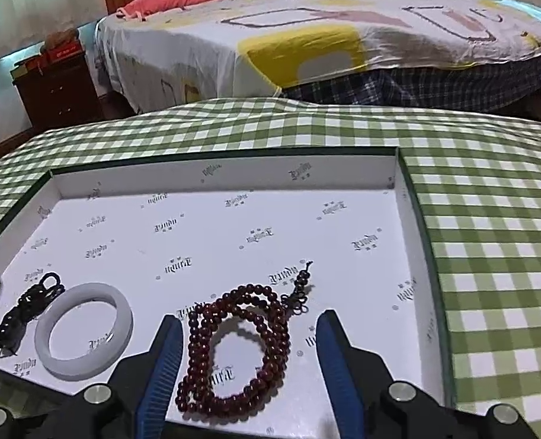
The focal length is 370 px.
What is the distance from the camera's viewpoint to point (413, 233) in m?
0.21

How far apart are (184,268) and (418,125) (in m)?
0.28

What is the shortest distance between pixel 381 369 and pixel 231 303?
0.377ft

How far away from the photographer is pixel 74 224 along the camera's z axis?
29.4 centimetres

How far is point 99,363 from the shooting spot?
17.8 centimetres

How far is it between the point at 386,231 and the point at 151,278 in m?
0.16

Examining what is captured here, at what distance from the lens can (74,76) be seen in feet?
5.85

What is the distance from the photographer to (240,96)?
20.48 inches

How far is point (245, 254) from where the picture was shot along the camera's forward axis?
0.24 meters

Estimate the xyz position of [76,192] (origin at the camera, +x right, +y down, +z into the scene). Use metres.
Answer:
(-0.197, -0.029, 0.332)

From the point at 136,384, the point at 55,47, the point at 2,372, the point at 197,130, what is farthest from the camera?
the point at 55,47

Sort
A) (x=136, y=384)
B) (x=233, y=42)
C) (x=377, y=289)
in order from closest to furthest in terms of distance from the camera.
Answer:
(x=136, y=384) → (x=377, y=289) → (x=233, y=42)

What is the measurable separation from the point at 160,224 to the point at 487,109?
944 millimetres

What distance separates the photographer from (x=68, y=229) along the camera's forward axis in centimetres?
29.0

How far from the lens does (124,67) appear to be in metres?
1.34

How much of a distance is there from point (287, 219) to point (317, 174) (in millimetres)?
48

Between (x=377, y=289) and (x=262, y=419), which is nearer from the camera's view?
(x=262, y=419)

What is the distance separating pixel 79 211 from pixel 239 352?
0.22 metres

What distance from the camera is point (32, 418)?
0.07 metres

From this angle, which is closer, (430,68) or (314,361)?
(314,361)

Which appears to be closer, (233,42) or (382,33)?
(233,42)

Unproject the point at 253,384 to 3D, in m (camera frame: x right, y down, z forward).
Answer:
(-0.007, 0.077, 0.156)

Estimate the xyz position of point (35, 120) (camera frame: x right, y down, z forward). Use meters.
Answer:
(-1.386, -0.609, 1.776)
